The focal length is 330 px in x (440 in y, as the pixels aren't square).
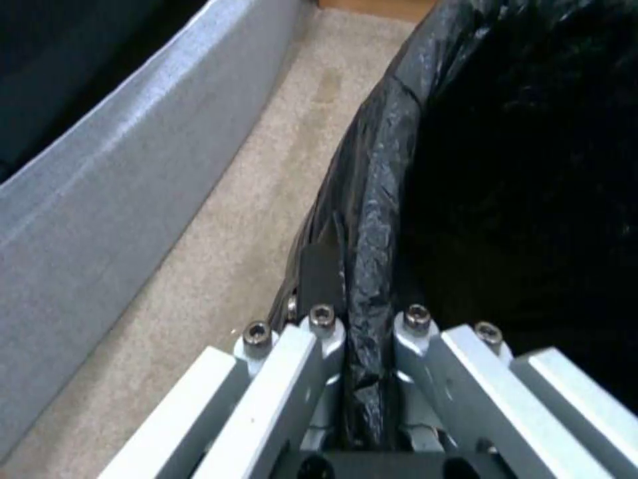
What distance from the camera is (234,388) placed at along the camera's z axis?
3.14 inches

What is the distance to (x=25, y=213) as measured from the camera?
0.298 metres

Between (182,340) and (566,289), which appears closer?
(566,289)

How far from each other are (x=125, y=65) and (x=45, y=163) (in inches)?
4.82

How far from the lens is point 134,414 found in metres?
0.382

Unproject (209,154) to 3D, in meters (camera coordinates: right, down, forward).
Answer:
(-0.168, -0.097, 0.492)

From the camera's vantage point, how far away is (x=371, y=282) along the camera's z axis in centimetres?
9.8

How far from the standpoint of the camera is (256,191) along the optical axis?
0.535 meters

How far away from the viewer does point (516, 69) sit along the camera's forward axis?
15.5cm

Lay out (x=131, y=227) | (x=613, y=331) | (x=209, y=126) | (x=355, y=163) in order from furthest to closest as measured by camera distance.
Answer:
(x=209, y=126) > (x=131, y=227) > (x=613, y=331) > (x=355, y=163)

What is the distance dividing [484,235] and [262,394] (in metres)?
0.197

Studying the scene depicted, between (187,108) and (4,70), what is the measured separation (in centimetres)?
17.8

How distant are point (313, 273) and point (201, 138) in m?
0.410

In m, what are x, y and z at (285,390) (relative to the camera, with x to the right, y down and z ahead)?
(-0.008, 0.025, 0.072)

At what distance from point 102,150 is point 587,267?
0.428m

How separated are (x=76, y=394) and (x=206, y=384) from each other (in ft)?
1.425

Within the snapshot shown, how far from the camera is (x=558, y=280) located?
213 millimetres

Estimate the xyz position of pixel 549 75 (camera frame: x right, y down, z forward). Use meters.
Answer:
(0.113, -0.061, 0.159)

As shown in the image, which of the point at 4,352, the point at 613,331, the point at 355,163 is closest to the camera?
the point at 355,163

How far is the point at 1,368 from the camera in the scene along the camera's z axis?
1.051ft

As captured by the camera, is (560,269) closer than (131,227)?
Yes

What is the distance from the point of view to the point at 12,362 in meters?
0.327

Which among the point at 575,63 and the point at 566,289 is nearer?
the point at 575,63
